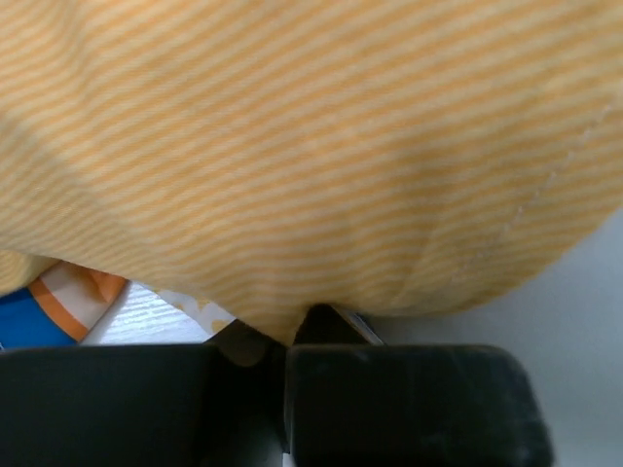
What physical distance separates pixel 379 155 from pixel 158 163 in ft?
0.167

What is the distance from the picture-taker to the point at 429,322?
12.6cm

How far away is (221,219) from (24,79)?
2.16 inches

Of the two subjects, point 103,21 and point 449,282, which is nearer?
point 103,21

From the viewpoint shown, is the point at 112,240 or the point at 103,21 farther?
the point at 112,240

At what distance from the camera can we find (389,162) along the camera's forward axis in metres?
0.086

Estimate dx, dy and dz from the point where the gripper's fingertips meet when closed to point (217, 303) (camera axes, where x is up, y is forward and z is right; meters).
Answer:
(-0.002, -0.044, -0.021)

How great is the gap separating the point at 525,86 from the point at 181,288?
0.332ft

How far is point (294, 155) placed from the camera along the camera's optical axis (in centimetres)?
8.5

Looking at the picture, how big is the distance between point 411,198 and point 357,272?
2.4 centimetres

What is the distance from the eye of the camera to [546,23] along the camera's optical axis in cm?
7.4

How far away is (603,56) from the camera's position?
0.254ft

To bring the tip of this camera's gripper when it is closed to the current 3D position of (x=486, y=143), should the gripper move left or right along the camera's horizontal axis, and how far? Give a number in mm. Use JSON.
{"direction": "right", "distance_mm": 44}

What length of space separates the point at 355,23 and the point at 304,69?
0.044 feet

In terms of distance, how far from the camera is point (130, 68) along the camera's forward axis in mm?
79

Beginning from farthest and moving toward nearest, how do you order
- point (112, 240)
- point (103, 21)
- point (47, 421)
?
point (112, 240) → point (103, 21) → point (47, 421)

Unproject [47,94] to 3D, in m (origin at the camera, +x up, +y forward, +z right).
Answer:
(0.033, 0.086, -0.061)

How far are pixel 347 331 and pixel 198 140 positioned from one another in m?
0.055

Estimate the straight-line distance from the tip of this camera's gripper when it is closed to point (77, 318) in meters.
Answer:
0.092

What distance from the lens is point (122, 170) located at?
89 mm

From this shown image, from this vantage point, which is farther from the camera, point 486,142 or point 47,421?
point 486,142

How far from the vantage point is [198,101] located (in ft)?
0.272

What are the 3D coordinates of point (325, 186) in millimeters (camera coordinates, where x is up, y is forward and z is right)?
(12, 87, 3)

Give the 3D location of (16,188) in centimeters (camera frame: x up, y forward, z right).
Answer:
(1.3, 9.7, -7.7)

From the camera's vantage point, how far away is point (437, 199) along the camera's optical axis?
0.091m

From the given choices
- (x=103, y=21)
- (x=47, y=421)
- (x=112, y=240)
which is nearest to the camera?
(x=47, y=421)
